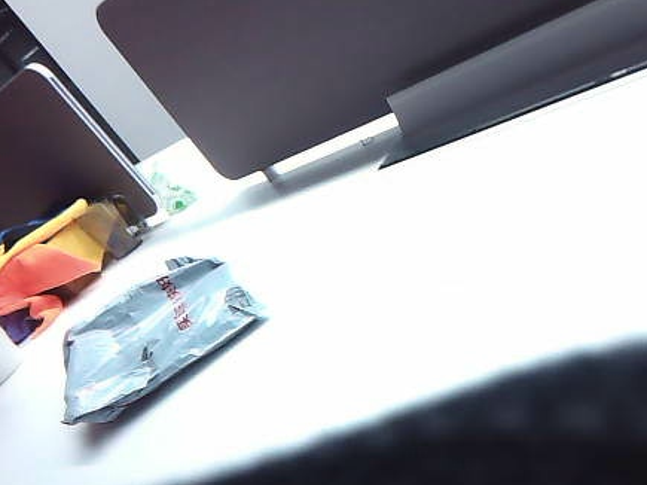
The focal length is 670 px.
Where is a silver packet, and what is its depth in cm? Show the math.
Location: (149, 336)
Opposite edges: (64, 391), (234, 277)
Size in the image = √((234 − 64)² + (391 − 277)²) = 205 px
True size ≈ 20.4 cm
Depth = focal length × true size ÷ size in the image = 670 × 20.4 ÷ 205 = 66.7 cm
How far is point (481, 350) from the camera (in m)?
0.448
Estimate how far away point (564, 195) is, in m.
0.556
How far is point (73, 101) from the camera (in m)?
1.220
